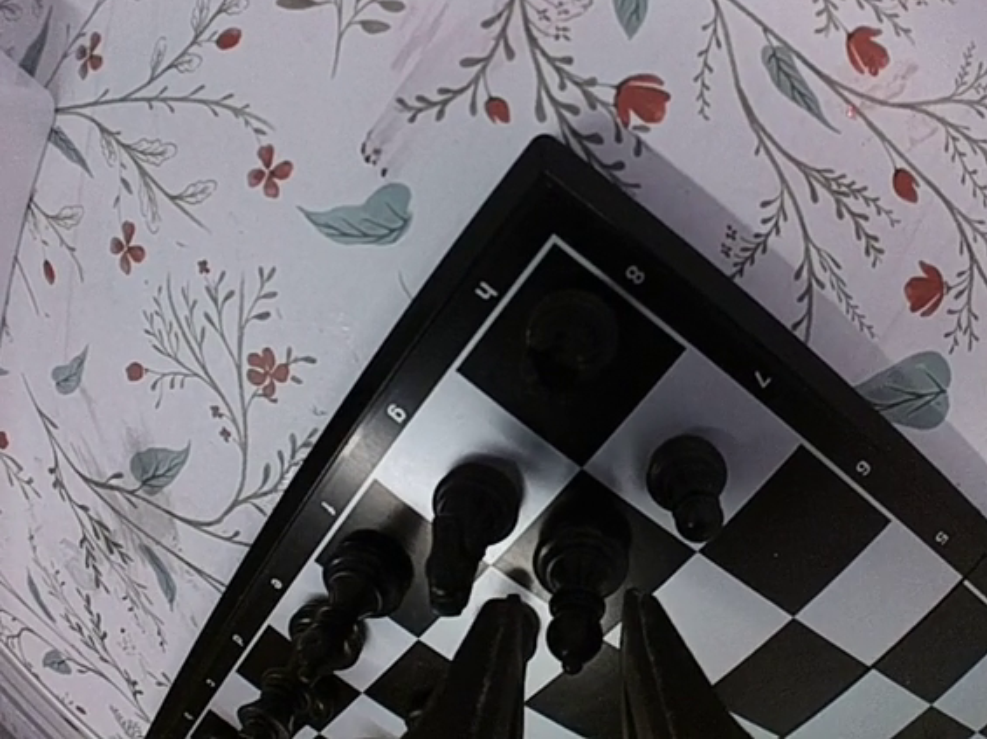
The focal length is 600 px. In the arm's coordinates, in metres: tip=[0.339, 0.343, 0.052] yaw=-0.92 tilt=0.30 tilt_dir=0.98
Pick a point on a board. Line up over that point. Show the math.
Board: at (856, 607)
Where the gripper would land: (569, 621)
Gap right in the picture ≈ 0.064 m
Gap up in the picture ≈ -0.021 m, ignoring height (the point only appears above the landing spot because of the viewpoint)
Picture right, in the arm's axes = (cos(yaw), sin(yaw)) = (cos(-0.92), sin(-0.92)) = (0.606, -0.796)
Picture up, in the arm's axes = (-sin(yaw), cos(yaw)) = (0.796, 0.606)
Move = gap right × picture right + gap up × picture up = 0.064 × (0.606, -0.796) + (-0.021) × (0.796, 0.606) = (0.022, -0.064) m
Goal = tip + move = (0.339, 0.343) + (0.022, -0.064) = (0.361, 0.279) m
Length of the move = √(0.022² + (-0.064)²) = 0.068 m
Lined up before moving (within 0.02 m)? 0.068 ≥ 0.02, so no
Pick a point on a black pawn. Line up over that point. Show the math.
Black pawn: at (689, 467)
Where the gripper would land: (569, 621)
Gap right in the picture ≈ 0.021 m
Gap up in the picture ≈ 0.021 m
Picture right, in the arm's axes = (cos(yaw), sin(yaw)) = (cos(-0.92), sin(-0.92)) = (0.606, -0.796)
Picture up, in the arm's axes = (-sin(yaw), cos(yaw)) = (0.796, 0.606)
Move = gap right × picture right + gap up × picture up = 0.021 × (0.606, -0.796) + 0.021 × (0.796, 0.606) = (0.029, -0.004) m
Goal = tip + move = (0.339, 0.343) + (0.029, -0.004) = (0.368, 0.339) m
Length of the move = √(0.029² + (-0.004)²) = 0.029 m
Lined up before moving (within 0.02 m)? 0.029 ≥ 0.02, so no
